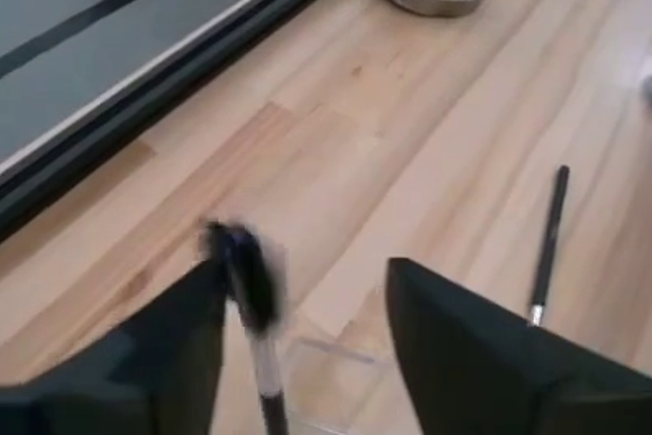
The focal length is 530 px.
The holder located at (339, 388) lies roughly 141mm from the fingertips.
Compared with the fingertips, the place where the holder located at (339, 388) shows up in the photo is lower.
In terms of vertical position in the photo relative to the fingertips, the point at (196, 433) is further down.
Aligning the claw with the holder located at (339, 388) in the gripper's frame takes 23mm to the right and 104mm down.
